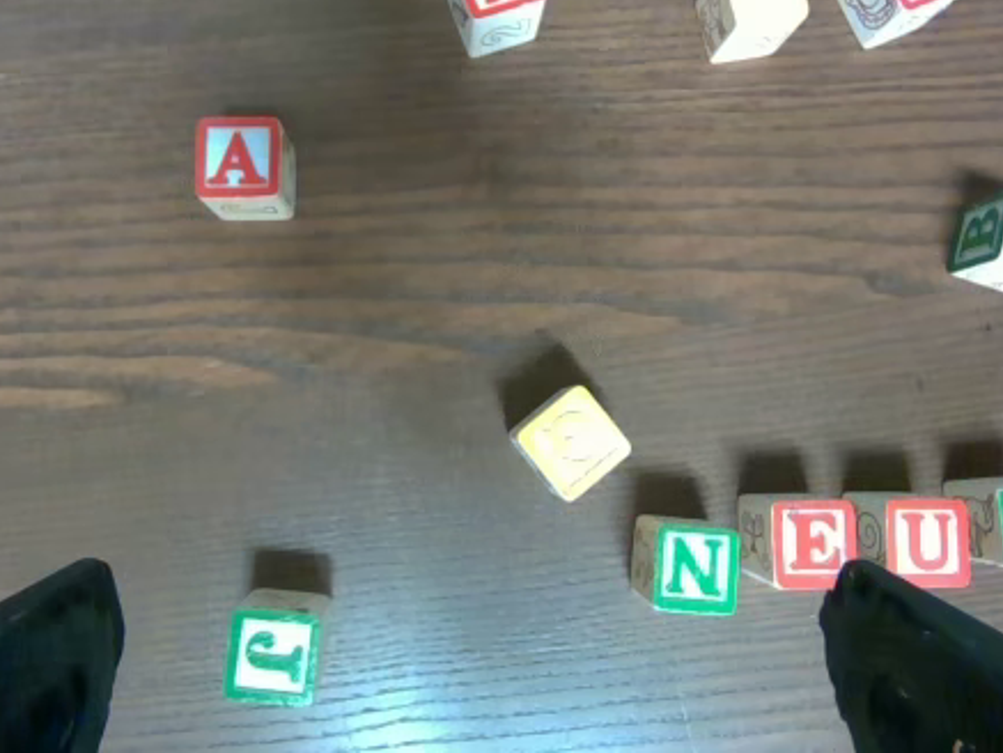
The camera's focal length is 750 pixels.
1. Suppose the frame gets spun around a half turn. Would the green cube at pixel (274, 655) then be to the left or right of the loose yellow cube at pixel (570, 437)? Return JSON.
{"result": "right"}
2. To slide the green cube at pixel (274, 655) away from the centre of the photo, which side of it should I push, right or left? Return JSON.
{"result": "right"}
